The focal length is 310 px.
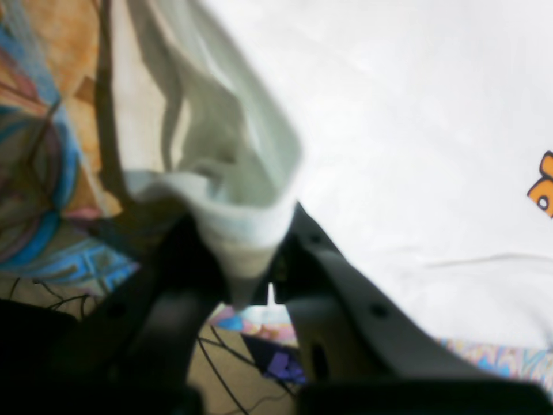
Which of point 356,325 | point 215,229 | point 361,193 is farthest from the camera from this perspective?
point 361,193

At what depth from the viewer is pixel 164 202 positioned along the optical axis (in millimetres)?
106

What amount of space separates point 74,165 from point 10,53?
1.39 inches

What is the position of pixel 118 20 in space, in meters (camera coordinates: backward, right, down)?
(-0.093, -0.049, -0.058)

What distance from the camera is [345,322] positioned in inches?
2.50

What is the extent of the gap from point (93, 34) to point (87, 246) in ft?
0.227

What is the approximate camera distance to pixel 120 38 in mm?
93

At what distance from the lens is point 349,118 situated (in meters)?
0.142

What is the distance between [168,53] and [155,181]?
0.133ft

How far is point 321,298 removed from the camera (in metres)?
0.076

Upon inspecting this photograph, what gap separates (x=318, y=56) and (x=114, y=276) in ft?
0.382

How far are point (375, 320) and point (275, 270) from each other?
38 mm

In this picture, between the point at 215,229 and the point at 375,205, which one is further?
the point at 375,205

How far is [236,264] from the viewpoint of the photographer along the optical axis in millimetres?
91

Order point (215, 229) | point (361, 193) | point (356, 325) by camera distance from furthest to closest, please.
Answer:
point (361, 193)
point (215, 229)
point (356, 325)

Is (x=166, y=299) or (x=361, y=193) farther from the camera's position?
(x=361, y=193)

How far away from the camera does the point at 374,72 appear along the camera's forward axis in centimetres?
14.4

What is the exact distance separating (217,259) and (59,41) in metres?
0.081

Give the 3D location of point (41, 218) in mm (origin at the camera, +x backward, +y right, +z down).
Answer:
(-98, -78, 4)

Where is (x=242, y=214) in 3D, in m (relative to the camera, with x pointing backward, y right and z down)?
(-0.094, -0.011, 0.002)

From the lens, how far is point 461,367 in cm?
5.4

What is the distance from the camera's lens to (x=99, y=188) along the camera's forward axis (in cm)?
10.3
